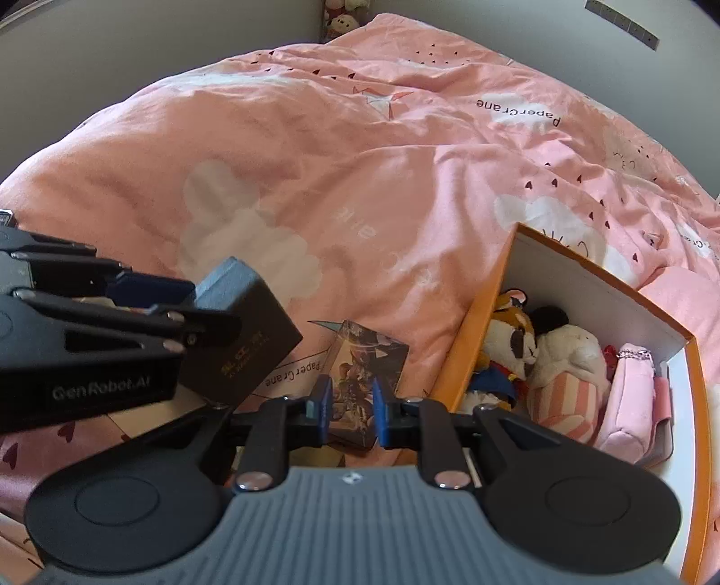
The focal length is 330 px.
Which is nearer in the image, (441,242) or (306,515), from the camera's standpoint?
(306,515)

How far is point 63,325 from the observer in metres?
0.07

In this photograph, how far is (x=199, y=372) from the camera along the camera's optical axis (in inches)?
6.64

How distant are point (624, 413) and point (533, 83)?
689 mm

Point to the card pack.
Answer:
(367, 372)

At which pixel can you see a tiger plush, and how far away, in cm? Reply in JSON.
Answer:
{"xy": [507, 341], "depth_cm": 22.8}

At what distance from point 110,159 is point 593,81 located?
1.99 meters

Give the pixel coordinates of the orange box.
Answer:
[476,332]

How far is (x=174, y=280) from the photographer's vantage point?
6.63 inches

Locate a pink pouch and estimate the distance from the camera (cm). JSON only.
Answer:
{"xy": [630, 401], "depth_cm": 17.3}

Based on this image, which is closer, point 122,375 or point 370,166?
point 122,375

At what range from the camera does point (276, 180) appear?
1.007 feet

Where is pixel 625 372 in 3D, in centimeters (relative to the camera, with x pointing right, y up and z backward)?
(21.0, -5.2, -19.6)

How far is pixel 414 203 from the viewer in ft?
1.12

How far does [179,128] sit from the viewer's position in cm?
23.6

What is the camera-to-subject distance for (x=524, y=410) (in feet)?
0.78

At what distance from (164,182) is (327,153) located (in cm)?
18.7

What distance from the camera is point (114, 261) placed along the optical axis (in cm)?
13.8

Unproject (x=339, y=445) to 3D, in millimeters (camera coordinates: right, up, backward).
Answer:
(-11, -100, -229)

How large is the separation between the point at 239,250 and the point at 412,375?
0.582 feet

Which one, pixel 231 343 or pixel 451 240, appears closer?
pixel 231 343
